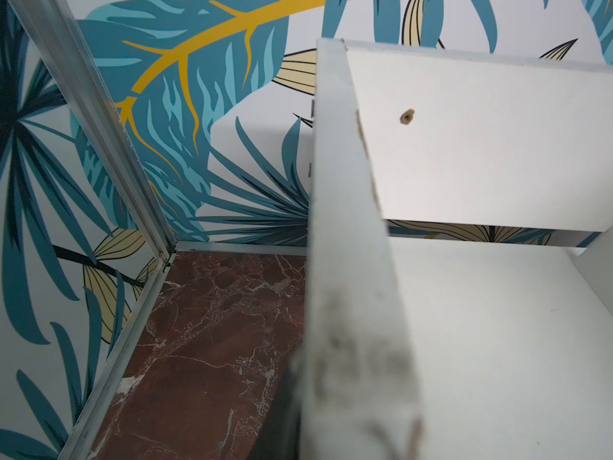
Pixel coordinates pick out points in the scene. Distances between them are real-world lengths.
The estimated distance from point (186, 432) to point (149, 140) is 36.5cm.
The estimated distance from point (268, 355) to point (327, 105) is 36.9cm.
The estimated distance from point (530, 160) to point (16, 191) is 43.2cm.
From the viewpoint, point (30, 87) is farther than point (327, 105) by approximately 21.1cm.
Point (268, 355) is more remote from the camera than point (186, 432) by 5.9cm.
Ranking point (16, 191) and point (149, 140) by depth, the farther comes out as point (149, 140).
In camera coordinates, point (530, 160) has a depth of 12.6cm.
